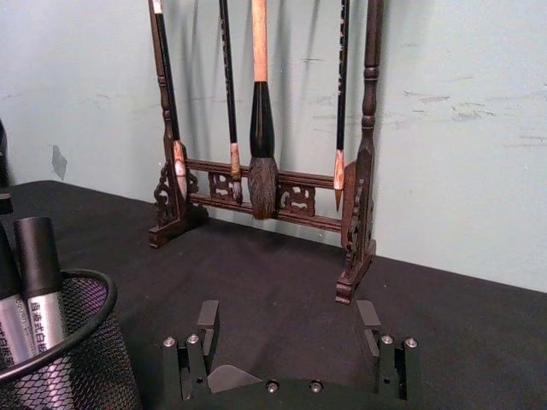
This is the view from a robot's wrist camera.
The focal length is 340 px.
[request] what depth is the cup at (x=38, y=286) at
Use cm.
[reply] The cup at (x=38, y=286) sits about 19.1 centimetres away.
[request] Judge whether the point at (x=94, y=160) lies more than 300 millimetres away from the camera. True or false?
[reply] true
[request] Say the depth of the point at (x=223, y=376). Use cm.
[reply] That's 24.4 centimetres.
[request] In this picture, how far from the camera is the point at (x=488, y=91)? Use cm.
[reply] Roughly 28.8 centimetres.
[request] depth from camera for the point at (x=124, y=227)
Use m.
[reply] 0.500 metres, roughly.
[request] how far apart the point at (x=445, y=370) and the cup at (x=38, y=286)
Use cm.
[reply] approx 27.2 centimetres
